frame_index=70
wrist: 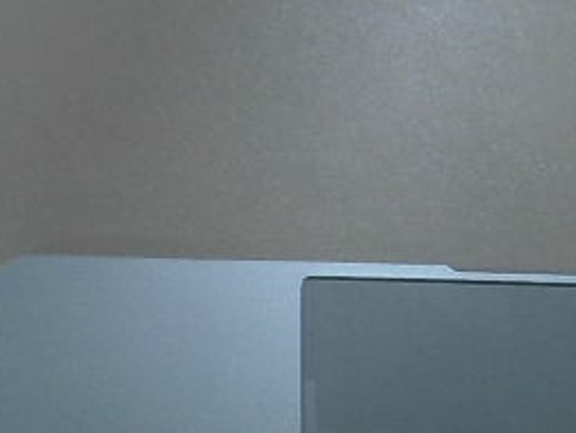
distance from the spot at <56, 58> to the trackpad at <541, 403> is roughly seven inches
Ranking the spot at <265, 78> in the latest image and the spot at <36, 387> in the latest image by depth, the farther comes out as the spot at <265, 78> in the latest image.
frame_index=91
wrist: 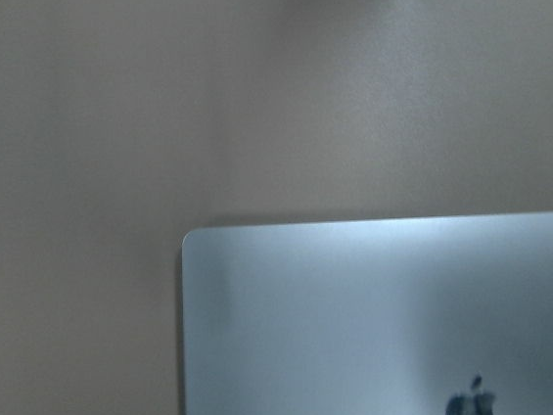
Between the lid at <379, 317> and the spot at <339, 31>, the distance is seven inches.
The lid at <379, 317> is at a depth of ten inches.
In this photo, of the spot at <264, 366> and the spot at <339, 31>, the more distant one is the spot at <339, 31>.
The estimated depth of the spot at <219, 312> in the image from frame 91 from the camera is ten inches.
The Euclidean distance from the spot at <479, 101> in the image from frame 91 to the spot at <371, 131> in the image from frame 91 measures three inches.
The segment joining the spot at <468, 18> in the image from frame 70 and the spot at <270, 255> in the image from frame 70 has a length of four inches.
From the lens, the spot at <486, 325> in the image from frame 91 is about ten inches away.
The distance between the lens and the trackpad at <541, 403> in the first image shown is twelve inches.
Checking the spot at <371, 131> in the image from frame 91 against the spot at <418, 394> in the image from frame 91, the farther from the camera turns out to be the spot at <371, 131> in the image from frame 91.
